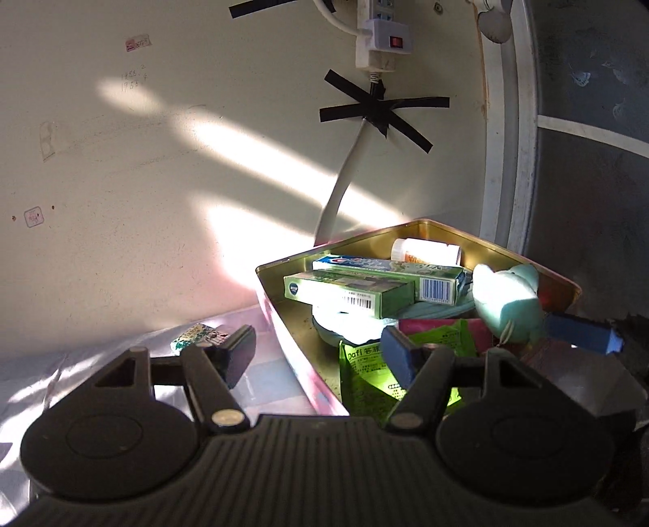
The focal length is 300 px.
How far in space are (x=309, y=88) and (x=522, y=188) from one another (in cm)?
42.7

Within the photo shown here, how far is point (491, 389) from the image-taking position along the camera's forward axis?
67 mm

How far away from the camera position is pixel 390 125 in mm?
400

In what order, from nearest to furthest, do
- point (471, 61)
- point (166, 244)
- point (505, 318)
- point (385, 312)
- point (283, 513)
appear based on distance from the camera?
point (283, 513) < point (505, 318) < point (385, 312) < point (166, 244) < point (471, 61)

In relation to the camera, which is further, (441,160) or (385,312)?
(441,160)

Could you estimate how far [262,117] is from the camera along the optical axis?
0.338m

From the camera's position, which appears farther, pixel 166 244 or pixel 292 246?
pixel 292 246

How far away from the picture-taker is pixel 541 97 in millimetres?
366

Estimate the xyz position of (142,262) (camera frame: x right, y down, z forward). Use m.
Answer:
(-0.230, 0.002, 0.354)

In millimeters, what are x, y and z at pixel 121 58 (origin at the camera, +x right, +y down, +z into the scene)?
(-229, -237, 239)

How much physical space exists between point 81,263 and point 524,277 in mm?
513

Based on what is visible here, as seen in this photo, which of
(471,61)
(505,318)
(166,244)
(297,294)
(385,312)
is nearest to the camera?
(505,318)

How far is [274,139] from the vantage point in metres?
0.355

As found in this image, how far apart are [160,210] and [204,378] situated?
322mm

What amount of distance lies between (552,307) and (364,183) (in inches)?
12.26

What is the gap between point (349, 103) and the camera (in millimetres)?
367

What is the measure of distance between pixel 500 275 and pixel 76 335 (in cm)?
55.3

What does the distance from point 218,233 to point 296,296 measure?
138mm

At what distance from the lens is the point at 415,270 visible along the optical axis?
331 millimetres

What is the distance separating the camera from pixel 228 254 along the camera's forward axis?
395mm

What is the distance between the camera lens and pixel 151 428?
53mm

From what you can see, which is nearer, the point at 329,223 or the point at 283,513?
the point at 283,513

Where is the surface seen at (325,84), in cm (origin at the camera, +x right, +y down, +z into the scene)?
(1.2, -22.8, 34.6)
